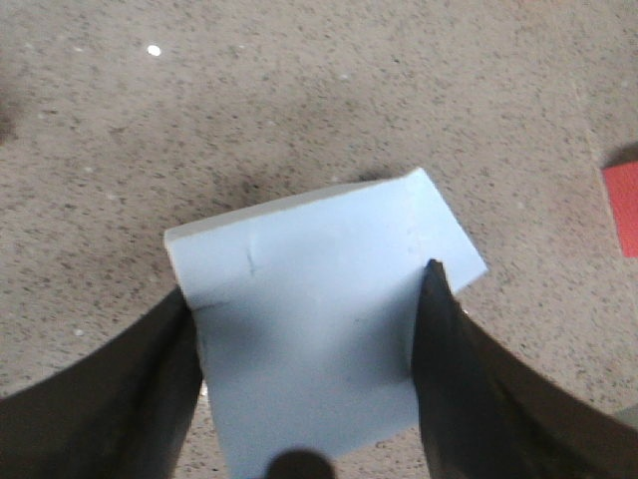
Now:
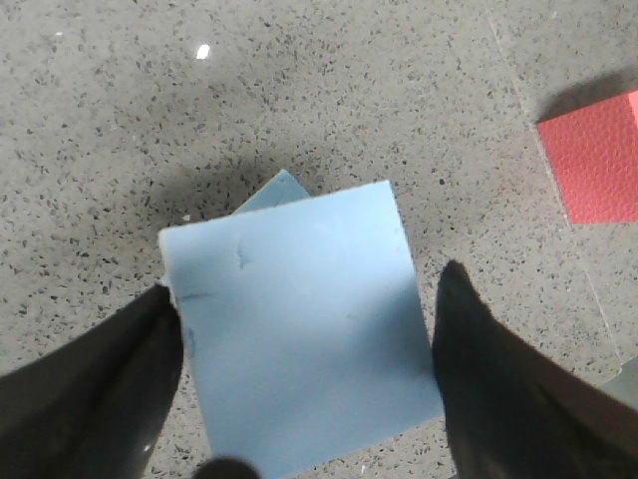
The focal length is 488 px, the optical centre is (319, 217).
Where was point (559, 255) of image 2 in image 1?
[612, 283]
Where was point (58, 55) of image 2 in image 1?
[241, 62]
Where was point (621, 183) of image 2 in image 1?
out of view
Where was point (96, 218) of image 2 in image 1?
[250, 190]
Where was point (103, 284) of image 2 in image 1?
hidden
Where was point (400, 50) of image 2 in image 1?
[498, 94]
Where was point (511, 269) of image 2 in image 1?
[571, 288]
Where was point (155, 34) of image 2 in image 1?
[313, 56]
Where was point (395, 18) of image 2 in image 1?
[496, 68]
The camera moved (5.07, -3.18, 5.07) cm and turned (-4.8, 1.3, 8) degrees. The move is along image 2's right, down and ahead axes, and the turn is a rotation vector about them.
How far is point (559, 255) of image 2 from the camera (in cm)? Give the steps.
In image 1: (612, 283)
Lens distortion: small
Corrected for the turn = (612, 283) rotated by (4.8, -1.3, -8) degrees = (599, 201)
Parallax in y = 201 - 255 = -54 px
Pixels from centre = 201 - 217 = -16 px
Depth = (focal length * move down - pixels from centre * move ahead) / parallax = (488 * (-3.18) - (-16) * 5.07) / (-54) = (-1551.84 - (-81.12)) / (-54) = -1470.72 / (-54) = 27.2 cm
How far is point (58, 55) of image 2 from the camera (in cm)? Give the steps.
In image 1: (241, 62)
Lens distortion: small
Corrected for the turn = (241, 62) rotated by (4.8, -1.3, -8) degrees = (203, 29)
Parallax in x = 203 - 58 = 145 px
Pixels from centre = 203 - 319 = -116 px
Depth = (focal length * move right - pixels from centre * move ahead) / parallax = (488 * 5.07 - (-116) * 5.07) / 145 = (2474.16 - (-588.12)) / 145 = 3062.28 / 145 = 21.1 cm
